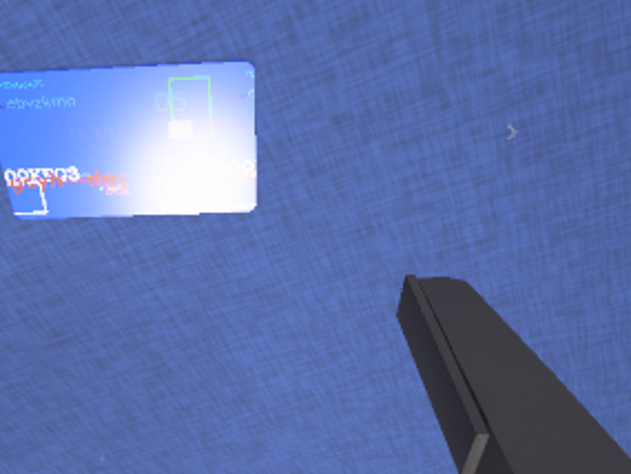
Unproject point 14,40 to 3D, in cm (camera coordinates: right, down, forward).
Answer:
(-9.1, -5.9, 18.6)

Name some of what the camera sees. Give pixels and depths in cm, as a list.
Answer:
- card (127, 138): 20.8 cm

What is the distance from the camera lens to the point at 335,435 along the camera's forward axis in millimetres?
306

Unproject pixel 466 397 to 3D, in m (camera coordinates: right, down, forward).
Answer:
(0.015, 0.017, 0.072)

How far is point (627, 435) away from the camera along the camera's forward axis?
0.322 meters

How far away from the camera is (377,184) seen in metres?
0.231

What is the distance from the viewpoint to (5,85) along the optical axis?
0.192 m

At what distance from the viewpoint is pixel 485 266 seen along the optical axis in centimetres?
25.7

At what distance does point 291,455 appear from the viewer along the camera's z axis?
31.2 cm

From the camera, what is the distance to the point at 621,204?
24.7cm

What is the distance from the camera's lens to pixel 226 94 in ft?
0.669
